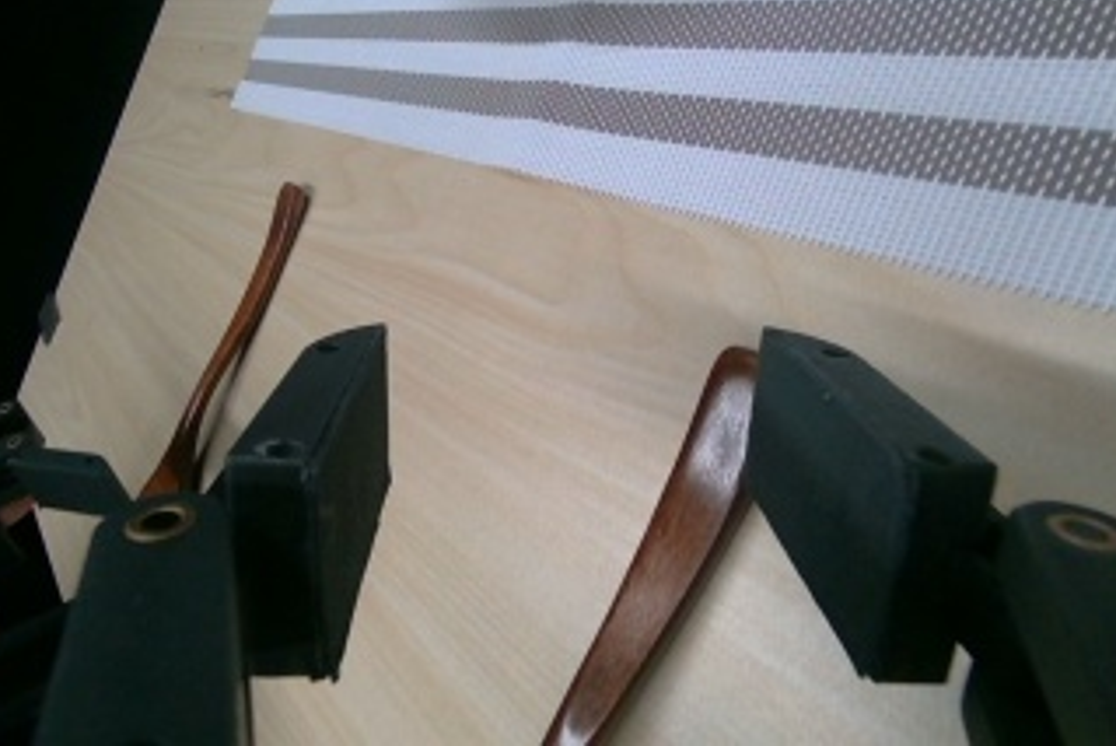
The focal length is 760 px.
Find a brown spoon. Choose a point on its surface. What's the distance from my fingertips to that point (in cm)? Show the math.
Where the fingertips would meet: at (555, 369), depth ~ 11.2 cm
Brown spoon: at (704, 499), depth ~ 13.8 cm
Ahead = object depth - fingertip depth = 13.8 - 11.2 = 2.6 cm
Right of the fingertips ~ 2.9 cm
Down from the fingertips ~ 2.5 cm
Total distance = sqrt(ahead**2 + right**2 + down**2) = sqrt(2.6**2 + 2.9**2 + 2.5**2) = 4.6 cm
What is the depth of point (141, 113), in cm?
49.1
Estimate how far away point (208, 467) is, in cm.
29.6
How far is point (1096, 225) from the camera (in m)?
0.11
